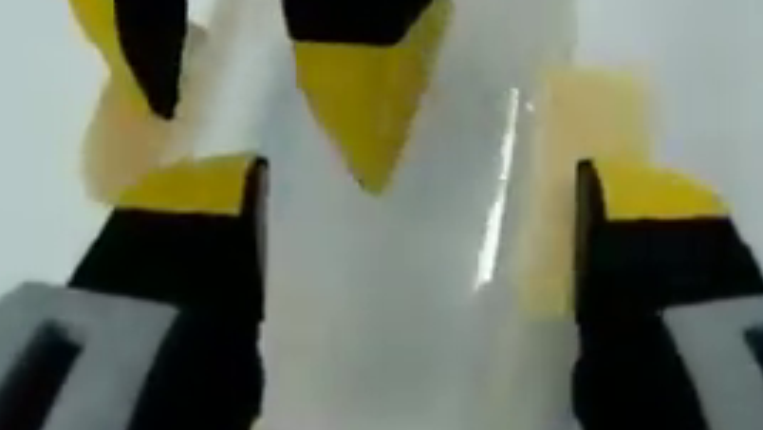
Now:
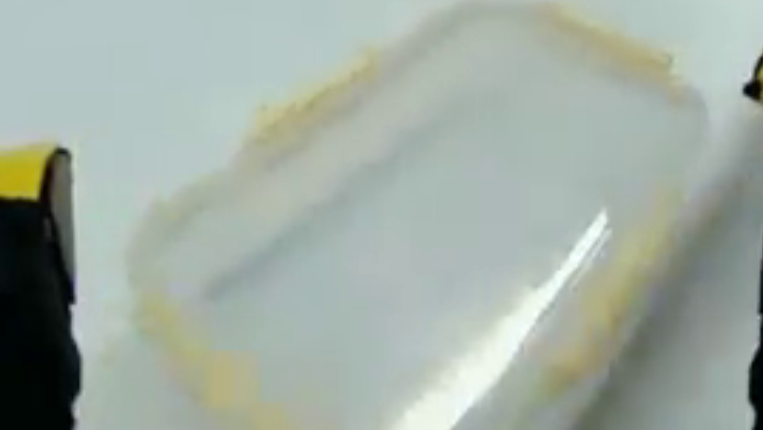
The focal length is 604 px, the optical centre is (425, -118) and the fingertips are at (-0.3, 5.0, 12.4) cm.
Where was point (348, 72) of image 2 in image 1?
[200, 50]
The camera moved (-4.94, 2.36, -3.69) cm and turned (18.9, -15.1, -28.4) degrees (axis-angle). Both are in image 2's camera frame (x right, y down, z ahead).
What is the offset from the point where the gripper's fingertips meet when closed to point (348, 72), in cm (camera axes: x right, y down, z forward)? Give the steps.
Match in image 1: (200, 50)
Lens distortion: too large to triangulate
Depth ≈ 28.2 cm
Right of the camera ≈ -3.8 cm
Down from the camera ≈ 9.3 cm
From the fingertips = (right, down, depth) − fingertips = (-3.8, 9.3, 28.2) − (-0.3, 5.0, 12.4) = (-3.5, 4.3, 15.8) cm
Between the fingers? no
